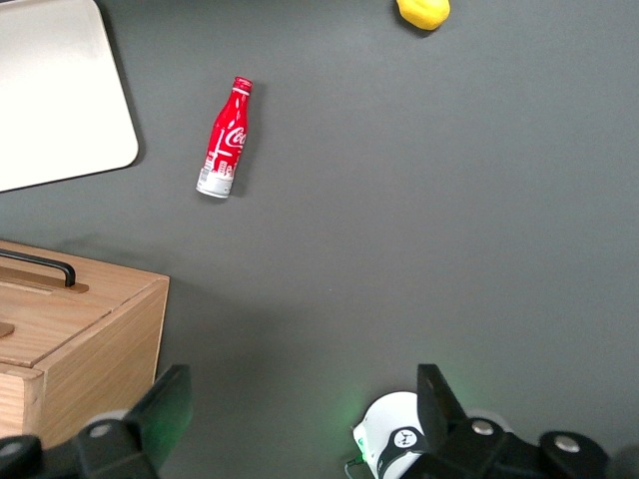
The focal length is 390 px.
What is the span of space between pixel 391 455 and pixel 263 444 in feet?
0.864

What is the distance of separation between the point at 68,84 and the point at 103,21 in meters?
0.113

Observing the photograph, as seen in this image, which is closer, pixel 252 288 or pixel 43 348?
pixel 43 348

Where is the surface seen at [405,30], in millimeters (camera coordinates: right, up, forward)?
(130, 333, 606)

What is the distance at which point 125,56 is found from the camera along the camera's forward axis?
1.980 ft

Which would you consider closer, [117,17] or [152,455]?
[152,455]

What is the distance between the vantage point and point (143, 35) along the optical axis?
0.598 metres

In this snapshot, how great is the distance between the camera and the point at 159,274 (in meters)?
0.675

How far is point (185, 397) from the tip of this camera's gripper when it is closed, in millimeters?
44

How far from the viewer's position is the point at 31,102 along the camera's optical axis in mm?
610

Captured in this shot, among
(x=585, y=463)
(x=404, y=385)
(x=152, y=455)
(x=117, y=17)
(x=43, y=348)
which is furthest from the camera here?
(x=404, y=385)

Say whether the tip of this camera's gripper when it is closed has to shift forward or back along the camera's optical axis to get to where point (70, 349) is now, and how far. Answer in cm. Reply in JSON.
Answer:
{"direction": "forward", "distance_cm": 26.4}

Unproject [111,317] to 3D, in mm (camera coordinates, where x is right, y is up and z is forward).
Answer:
(-280, -102, 502)

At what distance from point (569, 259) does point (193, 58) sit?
0.732 m

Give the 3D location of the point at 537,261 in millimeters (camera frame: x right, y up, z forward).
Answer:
(384, -39, 687)

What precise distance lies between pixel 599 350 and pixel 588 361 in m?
0.029

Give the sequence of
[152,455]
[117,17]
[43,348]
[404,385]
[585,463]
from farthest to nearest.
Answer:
1. [404,385]
2. [117,17]
3. [43,348]
4. [152,455]
5. [585,463]

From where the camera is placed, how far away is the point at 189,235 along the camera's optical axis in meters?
0.663

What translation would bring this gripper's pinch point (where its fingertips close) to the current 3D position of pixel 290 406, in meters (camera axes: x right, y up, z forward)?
(-0.055, -0.265, 0.578)

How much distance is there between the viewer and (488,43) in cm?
61.2

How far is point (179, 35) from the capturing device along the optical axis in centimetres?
60.0

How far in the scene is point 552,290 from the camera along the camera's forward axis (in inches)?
27.51

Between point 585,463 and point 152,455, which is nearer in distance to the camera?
point 585,463

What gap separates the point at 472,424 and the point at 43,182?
752 millimetres

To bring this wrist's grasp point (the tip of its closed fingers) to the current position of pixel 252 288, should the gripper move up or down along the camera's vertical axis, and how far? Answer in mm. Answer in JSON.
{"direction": "down", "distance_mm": 33}

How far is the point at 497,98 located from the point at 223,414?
0.751m

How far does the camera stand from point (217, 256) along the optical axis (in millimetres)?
672
